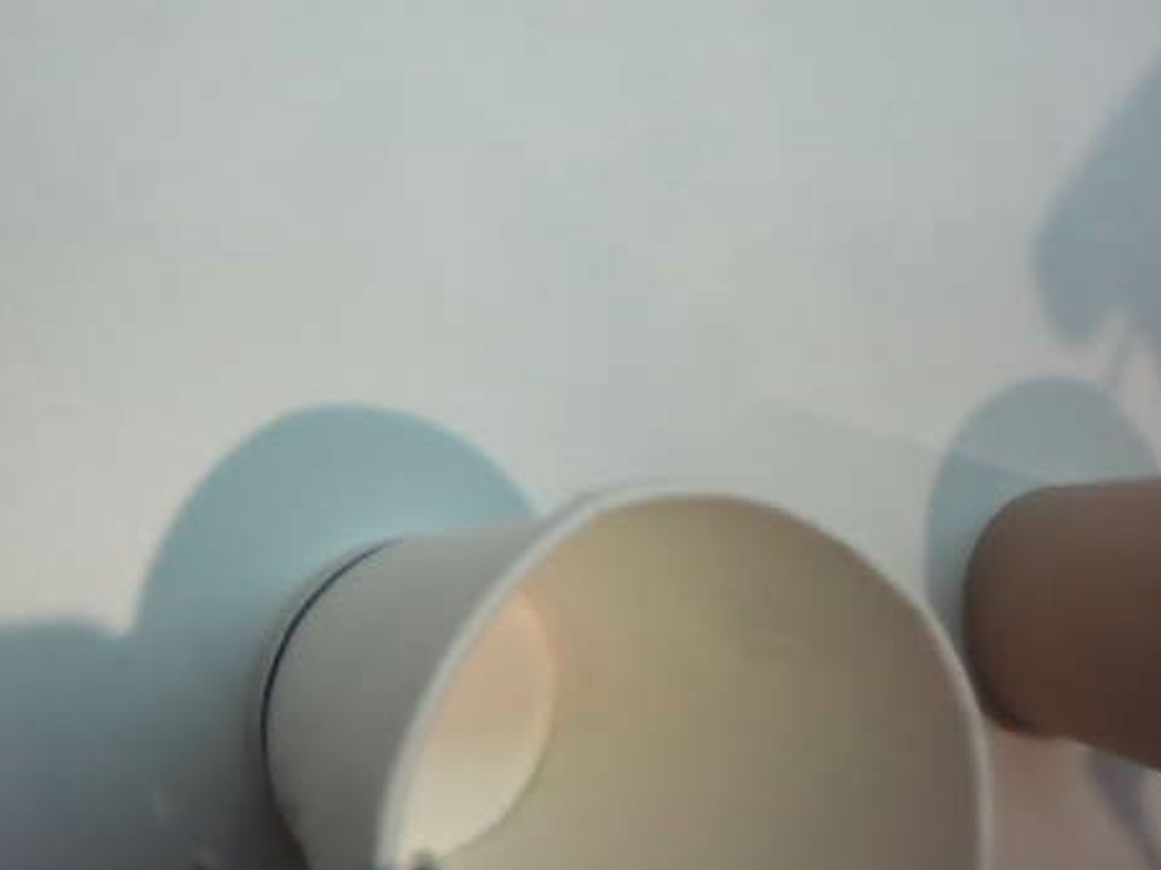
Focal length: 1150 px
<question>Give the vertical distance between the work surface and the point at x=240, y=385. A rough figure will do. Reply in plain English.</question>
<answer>Its height is 0 centimetres.</answer>
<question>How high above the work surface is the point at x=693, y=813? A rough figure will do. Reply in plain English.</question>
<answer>It's 5 centimetres up.</answer>
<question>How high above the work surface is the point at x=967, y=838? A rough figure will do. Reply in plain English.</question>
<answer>Its height is 9 centimetres.</answer>
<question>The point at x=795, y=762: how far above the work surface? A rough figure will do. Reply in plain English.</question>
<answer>It's 6 centimetres up.</answer>
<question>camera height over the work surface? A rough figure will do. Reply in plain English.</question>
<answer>The camera is at 18 centimetres.</answer>
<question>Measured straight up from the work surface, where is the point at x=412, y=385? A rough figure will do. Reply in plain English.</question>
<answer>Its height is 0 centimetres.</answer>
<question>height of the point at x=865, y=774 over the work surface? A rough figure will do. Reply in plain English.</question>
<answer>It's 7 centimetres up.</answer>
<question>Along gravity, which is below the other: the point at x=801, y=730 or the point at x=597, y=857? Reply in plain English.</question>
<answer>It's the point at x=597, y=857.</answer>
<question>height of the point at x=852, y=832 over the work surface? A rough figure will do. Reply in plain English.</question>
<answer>It's 7 centimetres up.</answer>
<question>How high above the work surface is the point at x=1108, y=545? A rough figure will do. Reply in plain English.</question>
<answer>It's 3 centimetres up.</answer>
